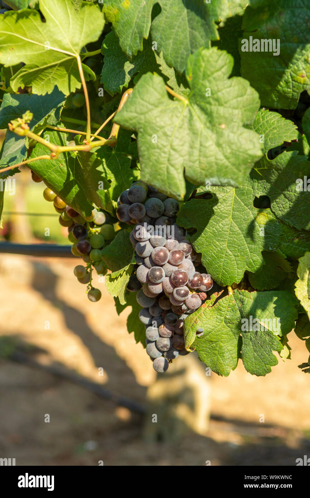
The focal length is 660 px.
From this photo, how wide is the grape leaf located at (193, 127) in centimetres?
10.3 cm
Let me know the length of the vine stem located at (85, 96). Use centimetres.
7.3 cm
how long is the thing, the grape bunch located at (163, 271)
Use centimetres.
15.6 cm
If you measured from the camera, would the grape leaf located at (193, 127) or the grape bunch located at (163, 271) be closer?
the grape leaf
